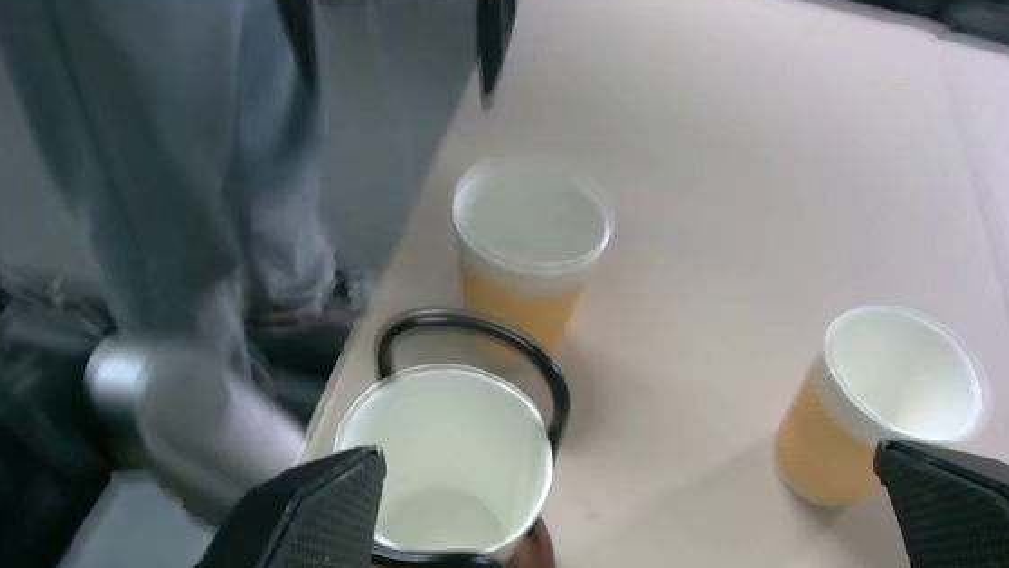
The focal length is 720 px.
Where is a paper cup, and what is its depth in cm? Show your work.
Position in the image: (894, 375)
Edge pixels: (776, 448), (961, 346)
Apparent span = √((961 - 776)² + (448 - 346)²) = 211 px
Physical span ≈ 9.5 cm
Distance from the camera = focal length × physical span / apparent span = 720 × 9.5 / 211 = 32.4 cm
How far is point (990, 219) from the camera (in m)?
0.536
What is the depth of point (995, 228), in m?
0.530
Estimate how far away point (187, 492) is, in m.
0.452
